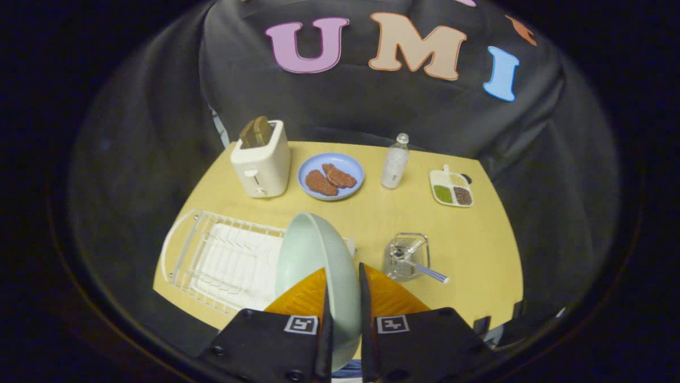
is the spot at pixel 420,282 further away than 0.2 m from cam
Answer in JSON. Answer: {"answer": true}
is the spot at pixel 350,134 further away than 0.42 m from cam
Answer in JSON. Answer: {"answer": true}
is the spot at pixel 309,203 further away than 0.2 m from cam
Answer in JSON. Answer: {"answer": true}
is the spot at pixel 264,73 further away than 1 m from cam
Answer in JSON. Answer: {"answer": false}
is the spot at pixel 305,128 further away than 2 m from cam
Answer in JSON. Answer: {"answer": false}
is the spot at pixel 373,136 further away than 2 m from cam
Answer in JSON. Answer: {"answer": false}
